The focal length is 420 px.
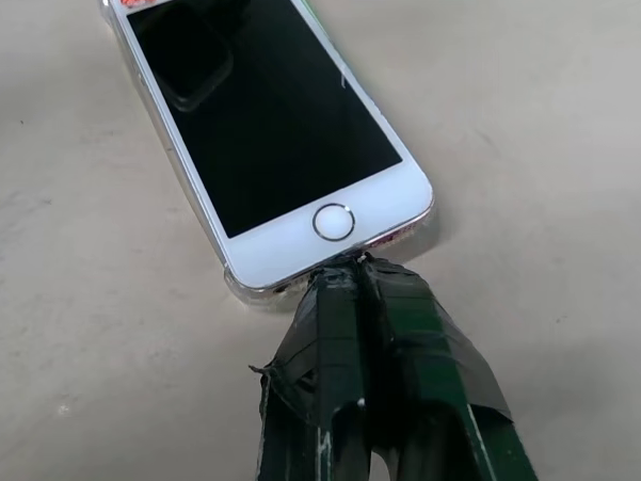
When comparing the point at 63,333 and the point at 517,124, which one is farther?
the point at 517,124

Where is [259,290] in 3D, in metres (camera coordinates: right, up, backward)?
(-0.015, -0.012, -0.103)

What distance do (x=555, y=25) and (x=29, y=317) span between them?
0.609ft

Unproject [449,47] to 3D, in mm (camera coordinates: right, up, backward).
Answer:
(43, 64, -138)

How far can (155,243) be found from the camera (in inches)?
4.38

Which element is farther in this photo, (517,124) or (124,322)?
(517,124)

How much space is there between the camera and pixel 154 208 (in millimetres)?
114

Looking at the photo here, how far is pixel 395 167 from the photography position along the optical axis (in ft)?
0.381

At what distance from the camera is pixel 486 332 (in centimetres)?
10.6

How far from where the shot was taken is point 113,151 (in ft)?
0.394

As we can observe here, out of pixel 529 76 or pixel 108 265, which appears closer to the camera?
pixel 108 265

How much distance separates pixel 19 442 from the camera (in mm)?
94

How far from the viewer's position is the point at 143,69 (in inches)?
4.96

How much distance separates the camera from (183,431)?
0.315ft

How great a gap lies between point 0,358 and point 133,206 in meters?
0.049

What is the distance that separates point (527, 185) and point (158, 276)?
106mm

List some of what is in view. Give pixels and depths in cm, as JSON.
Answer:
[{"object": "round home button", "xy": [334, 221], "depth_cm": 10.8}]

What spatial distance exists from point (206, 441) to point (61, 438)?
0.109 feet
